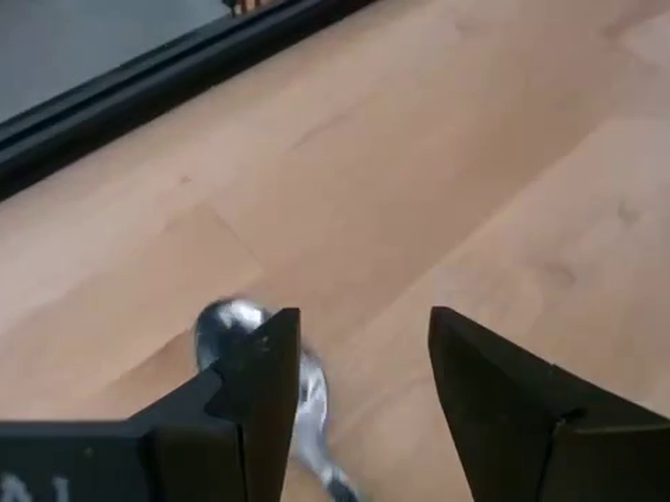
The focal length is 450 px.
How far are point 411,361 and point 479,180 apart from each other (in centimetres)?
9.9

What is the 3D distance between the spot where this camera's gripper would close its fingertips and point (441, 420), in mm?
81

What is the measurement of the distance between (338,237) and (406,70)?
118 millimetres

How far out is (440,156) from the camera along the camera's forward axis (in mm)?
231

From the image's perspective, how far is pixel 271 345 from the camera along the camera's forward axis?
0.083 meters

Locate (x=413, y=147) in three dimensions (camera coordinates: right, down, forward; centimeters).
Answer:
(4.0, -5.3, 23.3)

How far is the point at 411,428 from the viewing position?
168 mm

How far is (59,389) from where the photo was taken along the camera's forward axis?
17.1 cm

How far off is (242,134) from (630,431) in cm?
21.9

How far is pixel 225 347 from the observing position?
17.8cm

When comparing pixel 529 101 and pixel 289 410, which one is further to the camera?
pixel 529 101

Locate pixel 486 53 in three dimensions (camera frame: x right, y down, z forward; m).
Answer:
(0.089, -0.117, 0.269)

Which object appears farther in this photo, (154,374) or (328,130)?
(328,130)

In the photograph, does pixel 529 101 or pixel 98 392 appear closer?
pixel 98 392

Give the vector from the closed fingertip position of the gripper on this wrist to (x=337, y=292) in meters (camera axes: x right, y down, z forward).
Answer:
(-0.007, -0.002, 0.085)

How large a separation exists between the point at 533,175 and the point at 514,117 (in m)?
0.039

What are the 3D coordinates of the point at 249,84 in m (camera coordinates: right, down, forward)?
(-0.048, -0.093, 0.252)

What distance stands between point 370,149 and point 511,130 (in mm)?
77

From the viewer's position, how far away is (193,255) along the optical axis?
0.200m

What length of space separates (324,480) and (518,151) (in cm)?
18.1

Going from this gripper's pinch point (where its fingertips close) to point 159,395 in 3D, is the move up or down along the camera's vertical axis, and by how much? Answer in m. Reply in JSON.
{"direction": "down", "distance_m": 0.036}

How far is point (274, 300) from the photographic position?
0.192 metres

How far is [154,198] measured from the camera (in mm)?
214

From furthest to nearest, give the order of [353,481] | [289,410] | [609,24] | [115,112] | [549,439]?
[609,24] → [115,112] → [353,481] → [289,410] → [549,439]

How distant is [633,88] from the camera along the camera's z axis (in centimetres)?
25.8

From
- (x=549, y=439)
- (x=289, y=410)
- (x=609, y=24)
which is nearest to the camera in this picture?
(x=549, y=439)

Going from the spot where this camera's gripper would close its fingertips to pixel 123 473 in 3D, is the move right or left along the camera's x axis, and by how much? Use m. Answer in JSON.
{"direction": "left", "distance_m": 0.025}
